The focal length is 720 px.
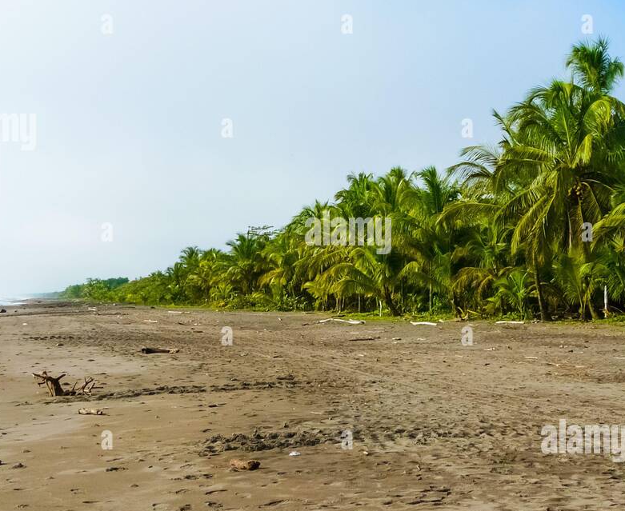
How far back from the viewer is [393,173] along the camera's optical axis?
37.4 meters

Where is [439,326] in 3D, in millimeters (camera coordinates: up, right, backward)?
(-2890, 5162, -29070)

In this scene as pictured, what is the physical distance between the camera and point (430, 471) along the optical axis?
21.5 ft

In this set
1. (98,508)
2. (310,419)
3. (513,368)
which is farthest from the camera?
(513,368)

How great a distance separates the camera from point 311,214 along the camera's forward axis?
4969cm

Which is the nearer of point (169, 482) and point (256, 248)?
point (169, 482)

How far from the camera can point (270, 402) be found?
11048 mm

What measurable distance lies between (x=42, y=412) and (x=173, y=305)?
70956mm

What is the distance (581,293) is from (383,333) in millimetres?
8287

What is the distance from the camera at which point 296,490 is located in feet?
19.7

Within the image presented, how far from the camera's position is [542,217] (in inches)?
1056

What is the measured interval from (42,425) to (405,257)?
27.2m

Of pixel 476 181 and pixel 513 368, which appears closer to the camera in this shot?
pixel 513 368

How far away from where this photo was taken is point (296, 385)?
13.0 metres

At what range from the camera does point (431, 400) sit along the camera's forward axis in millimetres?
10888

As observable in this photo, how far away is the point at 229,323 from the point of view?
131ft

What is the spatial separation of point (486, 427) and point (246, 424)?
300 centimetres

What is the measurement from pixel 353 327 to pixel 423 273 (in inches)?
178

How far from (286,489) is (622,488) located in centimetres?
278

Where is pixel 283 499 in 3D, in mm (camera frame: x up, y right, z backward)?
(-1943, -227, -5741)

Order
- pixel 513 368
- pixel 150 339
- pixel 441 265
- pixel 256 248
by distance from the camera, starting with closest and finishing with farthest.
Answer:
pixel 513 368
pixel 150 339
pixel 441 265
pixel 256 248

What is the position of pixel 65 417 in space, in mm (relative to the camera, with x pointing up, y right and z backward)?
(-2223, -3387, -10082)

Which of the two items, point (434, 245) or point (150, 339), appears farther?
point (434, 245)
